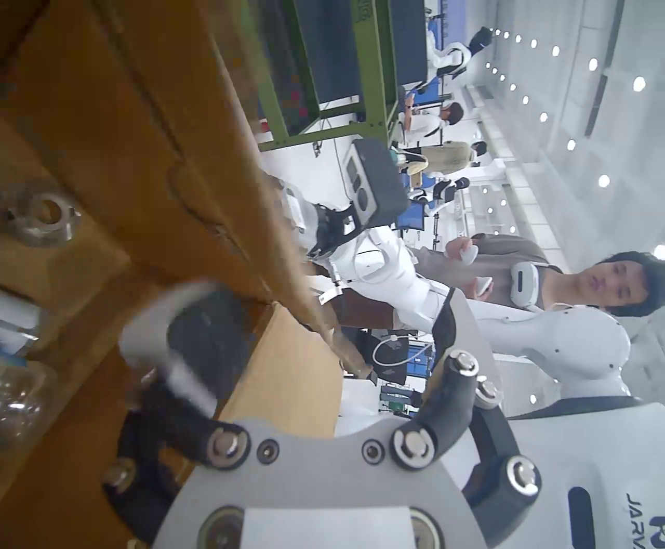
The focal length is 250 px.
depth excess of point column 372, row 276 over point column 330, row 498:
0.34 meters.
real distance point column 372, row 276 to point column 466, row 205:
6.31 meters.
dist point column 330, row 498 to point column 368, row 140:
0.22 meters.
point column 232, row 397 to point column 336, row 11 dist:
1.21 meters.
